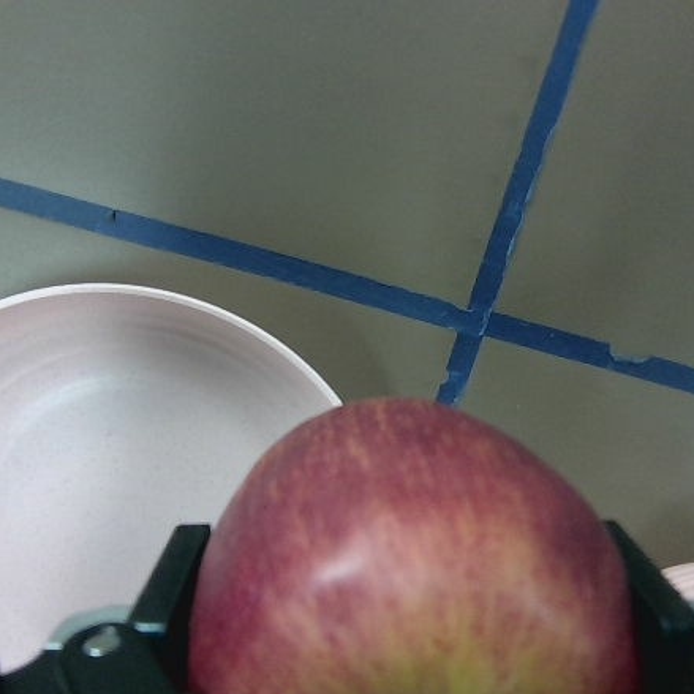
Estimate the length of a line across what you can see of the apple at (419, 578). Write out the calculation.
Real span ≈ 6.9 cm
Edges: (198, 578), (625, 578)
Span in the image = 625 − 198 = 427 px
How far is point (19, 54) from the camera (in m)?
0.250
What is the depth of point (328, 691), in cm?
10.0
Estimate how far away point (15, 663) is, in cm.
29.6
